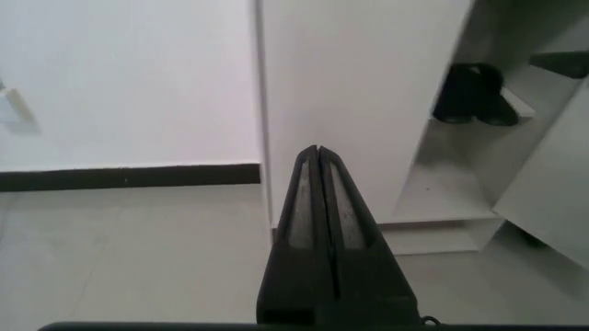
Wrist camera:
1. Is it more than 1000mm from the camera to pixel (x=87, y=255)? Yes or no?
no
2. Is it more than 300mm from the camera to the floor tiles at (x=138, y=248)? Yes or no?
yes
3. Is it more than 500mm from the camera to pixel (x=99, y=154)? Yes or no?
yes
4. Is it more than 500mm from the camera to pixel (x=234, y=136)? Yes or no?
yes
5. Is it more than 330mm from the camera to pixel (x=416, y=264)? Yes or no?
yes
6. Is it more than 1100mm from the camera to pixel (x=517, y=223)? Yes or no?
no
